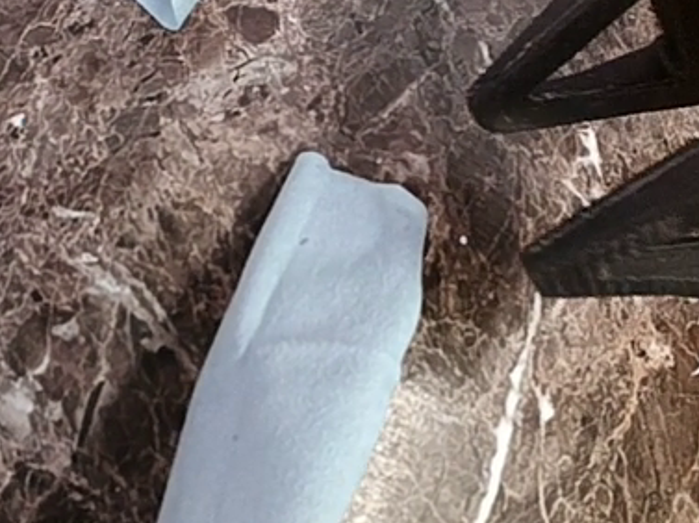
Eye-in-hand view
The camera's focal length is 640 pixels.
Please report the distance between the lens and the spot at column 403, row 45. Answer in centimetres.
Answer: 21 cm
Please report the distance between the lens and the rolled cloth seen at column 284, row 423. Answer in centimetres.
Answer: 11 cm
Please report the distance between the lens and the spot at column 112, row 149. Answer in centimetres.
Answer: 16 cm
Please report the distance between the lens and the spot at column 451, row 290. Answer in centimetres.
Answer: 19 cm
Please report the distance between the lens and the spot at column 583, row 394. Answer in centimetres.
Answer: 20 cm
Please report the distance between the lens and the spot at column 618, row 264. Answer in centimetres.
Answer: 13 cm
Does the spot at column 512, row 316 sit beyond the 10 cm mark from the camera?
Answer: Yep
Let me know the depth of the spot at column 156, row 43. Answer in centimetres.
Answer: 18 cm
